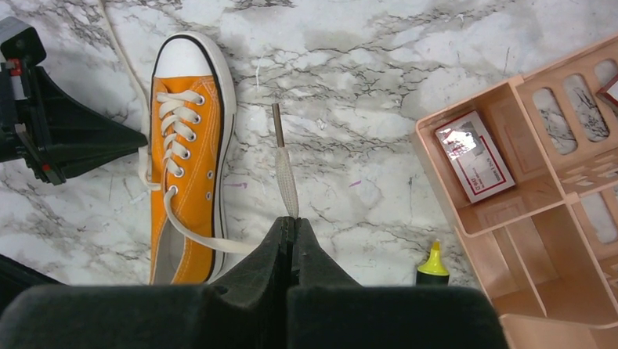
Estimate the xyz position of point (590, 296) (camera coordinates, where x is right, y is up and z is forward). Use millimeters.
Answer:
(190, -83, 227)

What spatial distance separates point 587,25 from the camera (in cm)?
27.5

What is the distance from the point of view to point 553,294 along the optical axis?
0.838ft

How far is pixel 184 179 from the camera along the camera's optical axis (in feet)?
0.978

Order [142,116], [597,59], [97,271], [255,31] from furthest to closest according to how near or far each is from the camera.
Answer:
[97,271] → [142,116] → [255,31] → [597,59]

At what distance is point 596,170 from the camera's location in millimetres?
238

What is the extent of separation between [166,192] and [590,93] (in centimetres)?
36.2

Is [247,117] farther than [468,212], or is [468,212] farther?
[247,117]

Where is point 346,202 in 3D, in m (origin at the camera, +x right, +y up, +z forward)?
(0.036, -0.027, 0.327)

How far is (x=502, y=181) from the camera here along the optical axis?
0.278 meters

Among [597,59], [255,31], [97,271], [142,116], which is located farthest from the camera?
[97,271]

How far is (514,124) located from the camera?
0.824 ft

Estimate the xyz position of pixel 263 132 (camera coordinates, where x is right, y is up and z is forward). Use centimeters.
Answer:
(-4.6, 4.2, 34.3)

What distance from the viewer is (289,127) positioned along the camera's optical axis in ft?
1.103

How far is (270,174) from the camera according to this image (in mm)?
344

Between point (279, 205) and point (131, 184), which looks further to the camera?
point (131, 184)

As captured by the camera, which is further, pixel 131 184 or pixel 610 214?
pixel 131 184

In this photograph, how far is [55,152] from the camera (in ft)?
0.955

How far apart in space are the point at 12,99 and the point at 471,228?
38.1 centimetres

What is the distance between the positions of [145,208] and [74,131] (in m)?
0.109

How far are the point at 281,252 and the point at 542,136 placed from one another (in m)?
0.280

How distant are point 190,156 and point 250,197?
0.251ft

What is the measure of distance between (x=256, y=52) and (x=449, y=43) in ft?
0.591
